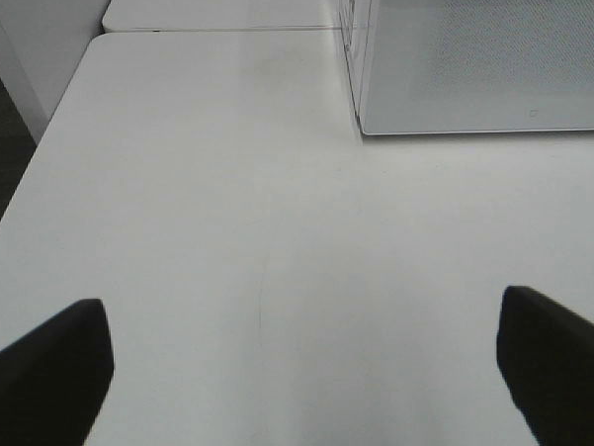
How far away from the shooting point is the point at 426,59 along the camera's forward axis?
0.45 m

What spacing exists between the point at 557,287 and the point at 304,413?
235 millimetres

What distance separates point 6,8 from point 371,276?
445 millimetres

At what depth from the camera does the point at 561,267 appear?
0.43 metres

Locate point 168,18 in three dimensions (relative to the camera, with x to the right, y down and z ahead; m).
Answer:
(-0.190, -0.303, 0.711)

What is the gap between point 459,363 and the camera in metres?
0.38

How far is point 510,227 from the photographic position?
1.491ft

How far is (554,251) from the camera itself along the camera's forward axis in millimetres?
437

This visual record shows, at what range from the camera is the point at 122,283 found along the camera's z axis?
42.4 cm

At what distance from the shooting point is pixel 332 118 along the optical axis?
22.11 inches

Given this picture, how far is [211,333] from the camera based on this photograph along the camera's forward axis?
0.39m

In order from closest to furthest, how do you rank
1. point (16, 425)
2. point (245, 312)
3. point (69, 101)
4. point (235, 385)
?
1. point (16, 425)
2. point (235, 385)
3. point (245, 312)
4. point (69, 101)

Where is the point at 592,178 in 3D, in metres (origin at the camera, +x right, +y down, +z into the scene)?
(0.297, -0.045, 0.492)

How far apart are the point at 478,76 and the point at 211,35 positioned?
1.273ft

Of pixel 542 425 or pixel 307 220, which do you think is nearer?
pixel 542 425

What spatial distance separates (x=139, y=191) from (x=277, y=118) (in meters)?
0.18

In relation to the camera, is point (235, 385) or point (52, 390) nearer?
point (52, 390)

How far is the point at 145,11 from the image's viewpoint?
0.72 meters

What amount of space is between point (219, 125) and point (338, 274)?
0.24 m

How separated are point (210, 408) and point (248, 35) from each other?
511 millimetres

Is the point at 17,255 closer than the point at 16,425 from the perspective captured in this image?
No

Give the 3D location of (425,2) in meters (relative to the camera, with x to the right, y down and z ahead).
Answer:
(0.107, -0.184, 0.400)

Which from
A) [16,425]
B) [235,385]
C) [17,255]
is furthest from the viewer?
[17,255]
